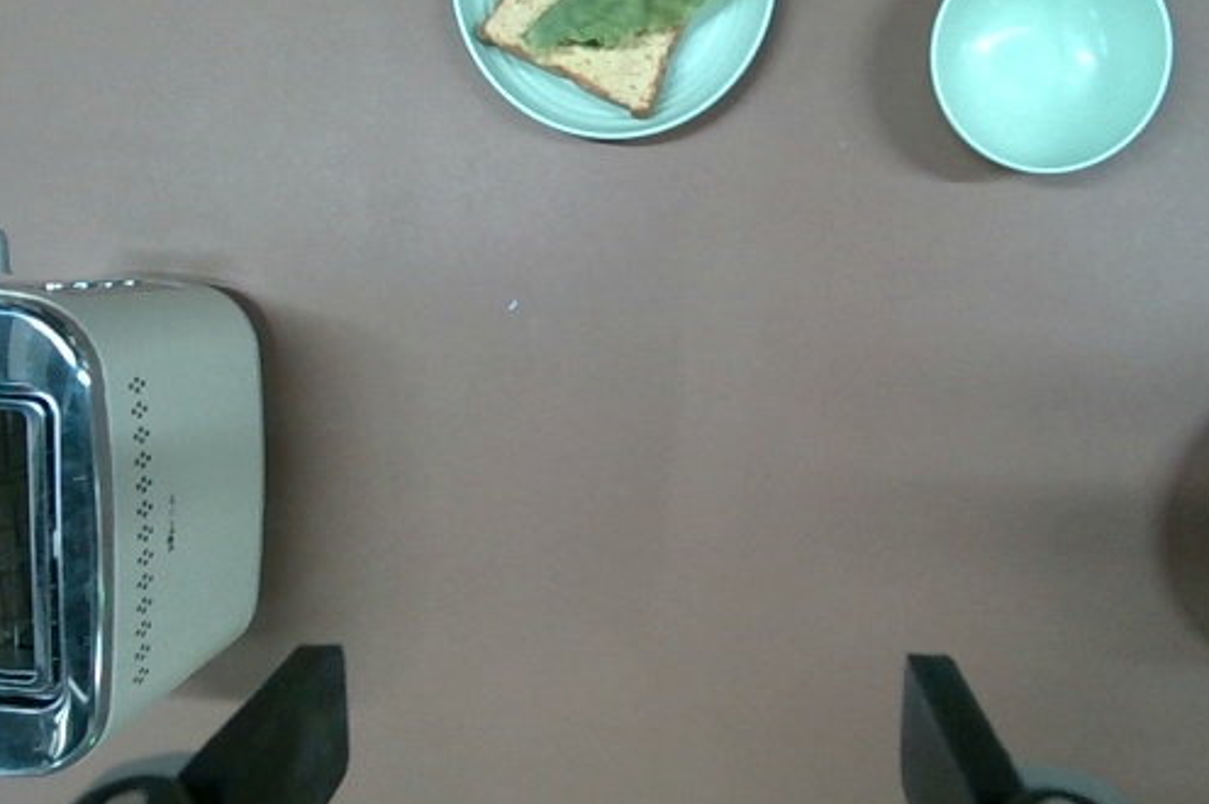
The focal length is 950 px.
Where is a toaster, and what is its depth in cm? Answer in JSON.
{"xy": [79, 417], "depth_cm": 45.3}
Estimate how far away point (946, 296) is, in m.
0.60
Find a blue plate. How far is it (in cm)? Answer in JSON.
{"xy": [722, 35], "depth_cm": 57.8}
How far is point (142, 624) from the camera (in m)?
0.49
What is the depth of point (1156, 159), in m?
0.58
